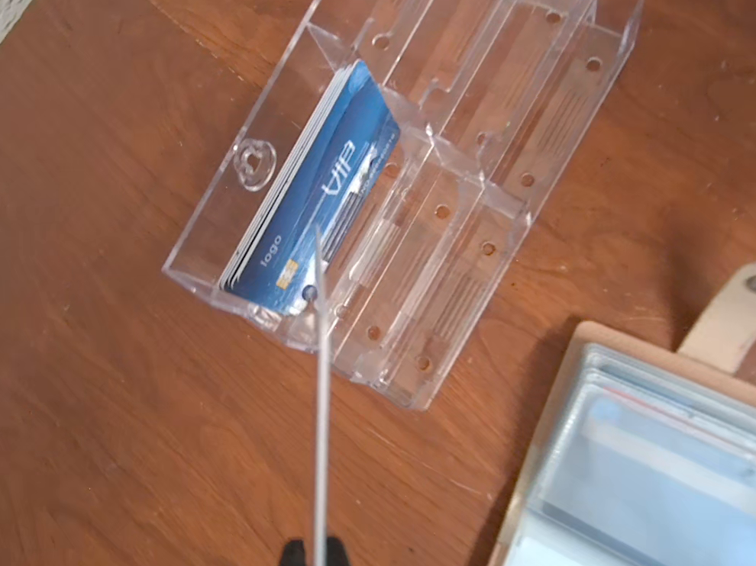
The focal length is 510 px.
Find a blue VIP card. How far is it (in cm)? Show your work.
Pixel: (351, 133)
Endpoints: (256, 302), (377, 86)
Apparent size = √((377 - 256)² + (302 - 86)²) = 248 px
Real size ≈ 9.6 cm
Depth = focal length × real size / apparent size = 510 × 9.6 / 248 = 19.7 cm
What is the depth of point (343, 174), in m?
0.214
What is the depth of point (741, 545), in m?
0.200
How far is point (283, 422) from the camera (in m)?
0.276
